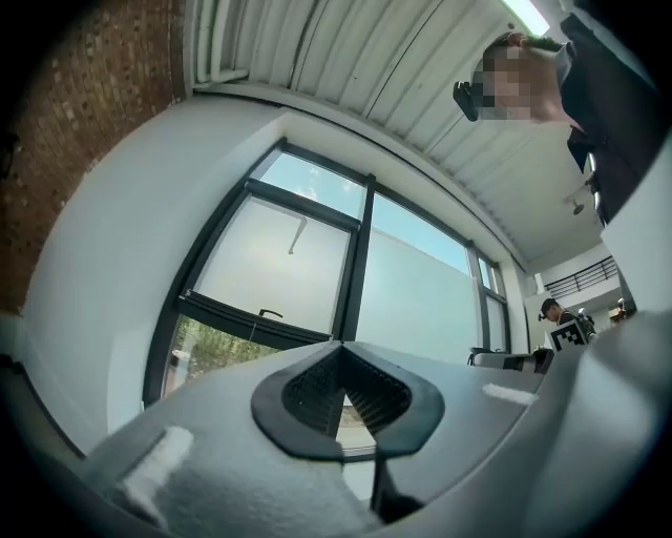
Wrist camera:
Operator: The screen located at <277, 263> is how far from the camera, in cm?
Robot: 87.9 cm.
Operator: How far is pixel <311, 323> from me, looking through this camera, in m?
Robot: 0.821 m.
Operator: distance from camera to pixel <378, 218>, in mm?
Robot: 1346 mm.
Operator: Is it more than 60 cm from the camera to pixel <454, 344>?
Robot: Yes.
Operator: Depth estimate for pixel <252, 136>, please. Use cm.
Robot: 73.8 cm.
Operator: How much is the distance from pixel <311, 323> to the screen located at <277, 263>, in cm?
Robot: 38.8 cm.
